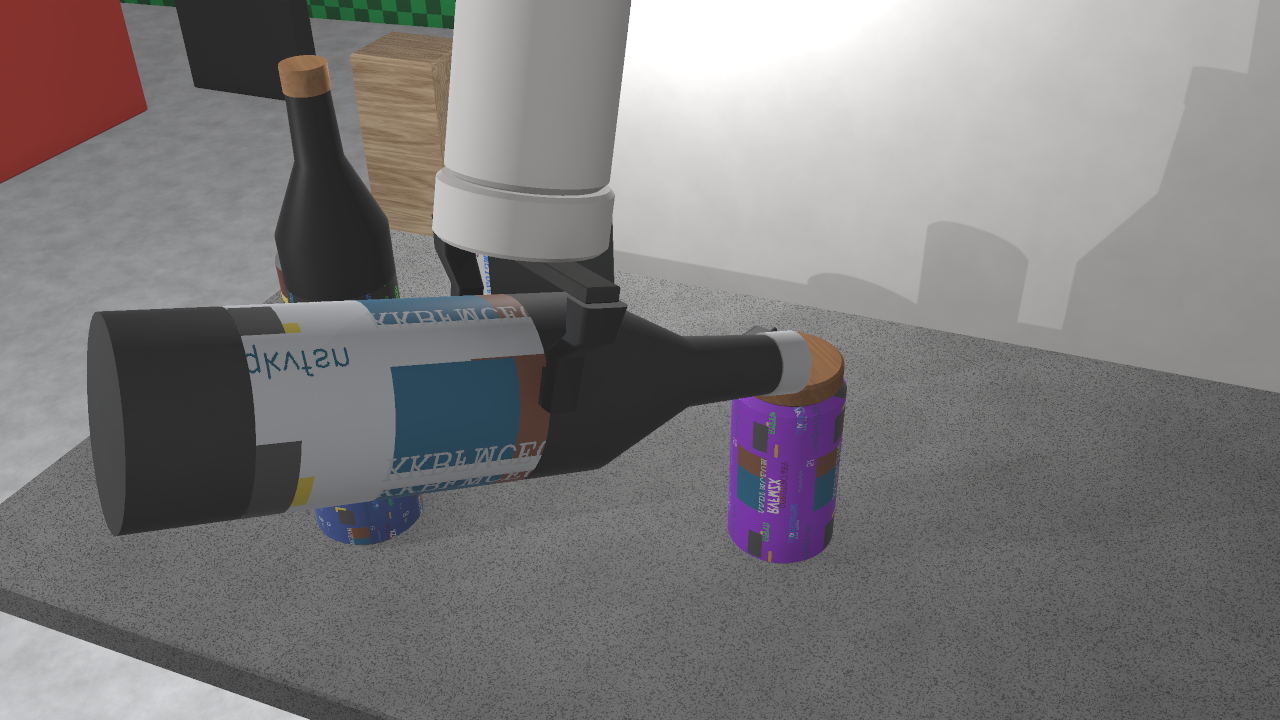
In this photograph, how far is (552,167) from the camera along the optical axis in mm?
417

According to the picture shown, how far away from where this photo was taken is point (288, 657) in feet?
2.36

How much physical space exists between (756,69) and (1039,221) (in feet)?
1.09

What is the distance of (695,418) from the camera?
0.92 m

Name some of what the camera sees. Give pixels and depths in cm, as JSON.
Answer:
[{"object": "jar", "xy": [788, 463], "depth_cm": 72.6}]

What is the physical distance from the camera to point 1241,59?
1.05m

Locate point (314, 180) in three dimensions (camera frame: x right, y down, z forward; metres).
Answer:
(-0.210, -0.116, 0.754)

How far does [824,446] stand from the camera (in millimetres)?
726

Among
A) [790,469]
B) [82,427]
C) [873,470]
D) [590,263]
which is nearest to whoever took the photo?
[790,469]

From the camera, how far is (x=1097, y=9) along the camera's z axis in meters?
1.07

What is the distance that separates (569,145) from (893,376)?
0.60 m

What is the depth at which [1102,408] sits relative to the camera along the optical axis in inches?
36.25

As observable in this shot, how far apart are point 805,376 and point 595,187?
0.16 metres

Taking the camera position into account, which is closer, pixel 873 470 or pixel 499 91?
pixel 499 91

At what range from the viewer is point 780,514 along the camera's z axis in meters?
0.75

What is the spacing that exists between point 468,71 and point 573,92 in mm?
38

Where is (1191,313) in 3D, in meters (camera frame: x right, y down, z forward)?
(0.560, -0.047, 1.185)

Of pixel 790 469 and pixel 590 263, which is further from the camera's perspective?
pixel 590 263
